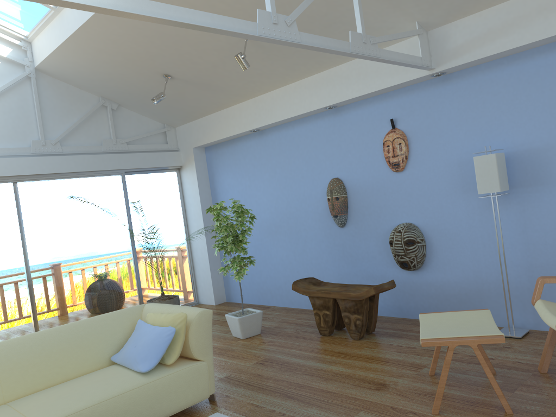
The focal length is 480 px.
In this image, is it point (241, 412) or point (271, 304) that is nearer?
point (241, 412)

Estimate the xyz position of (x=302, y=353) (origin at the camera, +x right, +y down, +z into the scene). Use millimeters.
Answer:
(211, 1237, 4118)

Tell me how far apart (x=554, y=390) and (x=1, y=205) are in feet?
17.7

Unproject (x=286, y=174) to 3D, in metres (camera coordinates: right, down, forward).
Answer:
(0.10, -0.41, 5.69)

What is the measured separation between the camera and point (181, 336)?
10.5 feet

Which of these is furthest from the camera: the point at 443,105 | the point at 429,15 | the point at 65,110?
the point at 65,110

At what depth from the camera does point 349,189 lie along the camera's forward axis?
5049 millimetres

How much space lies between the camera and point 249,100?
571 centimetres

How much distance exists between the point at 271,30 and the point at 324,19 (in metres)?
1.49

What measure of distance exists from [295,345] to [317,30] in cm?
281

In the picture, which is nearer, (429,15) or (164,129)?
(429,15)

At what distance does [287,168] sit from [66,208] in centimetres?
269

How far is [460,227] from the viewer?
4235 mm

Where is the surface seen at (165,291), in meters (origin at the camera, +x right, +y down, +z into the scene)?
(-1.55, 1.14, 6.64)

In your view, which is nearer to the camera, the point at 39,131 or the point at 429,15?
the point at 429,15

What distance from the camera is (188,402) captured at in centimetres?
312

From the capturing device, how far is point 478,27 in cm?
374

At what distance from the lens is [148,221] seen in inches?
258

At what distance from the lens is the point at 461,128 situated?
413 cm

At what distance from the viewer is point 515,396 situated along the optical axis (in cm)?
281

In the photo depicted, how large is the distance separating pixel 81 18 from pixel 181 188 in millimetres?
2827

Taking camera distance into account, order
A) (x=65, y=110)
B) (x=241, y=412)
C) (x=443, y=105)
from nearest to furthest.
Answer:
(x=241, y=412), (x=443, y=105), (x=65, y=110)

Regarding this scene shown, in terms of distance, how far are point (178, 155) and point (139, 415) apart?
4.46 metres
